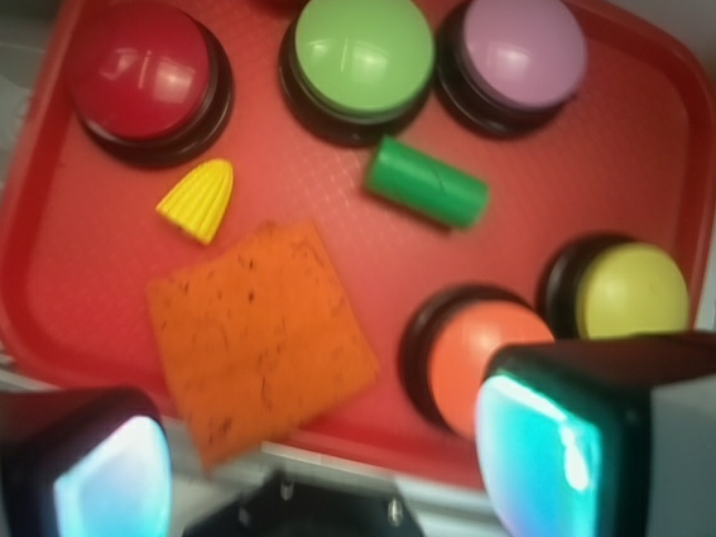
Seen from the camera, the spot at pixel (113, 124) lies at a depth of 0.186 m.
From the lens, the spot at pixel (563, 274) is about 0.235 m away.
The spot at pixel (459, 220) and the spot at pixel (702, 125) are 0.199 m apart.
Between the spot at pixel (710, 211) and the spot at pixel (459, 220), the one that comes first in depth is the spot at pixel (459, 220).
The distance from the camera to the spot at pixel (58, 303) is 0.210 m.
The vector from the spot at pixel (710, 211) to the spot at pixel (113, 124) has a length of 0.356 m.
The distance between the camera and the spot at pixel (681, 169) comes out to 0.271 m.
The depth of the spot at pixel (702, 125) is 0.269 m.
